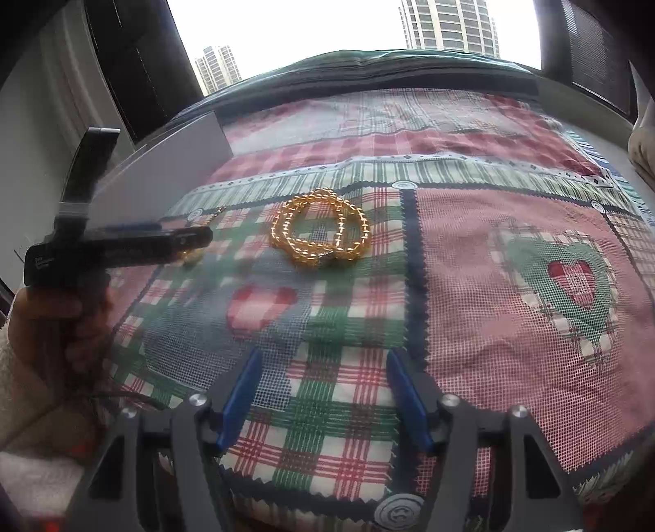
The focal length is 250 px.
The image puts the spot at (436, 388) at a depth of 8.0 cm.
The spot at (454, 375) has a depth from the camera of 10.2 cm.
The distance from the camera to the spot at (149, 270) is 22.9 cm.
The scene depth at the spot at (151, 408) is 11.6 cm.
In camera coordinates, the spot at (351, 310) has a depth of 14.2 cm.
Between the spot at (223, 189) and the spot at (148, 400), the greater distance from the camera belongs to the spot at (223, 189).
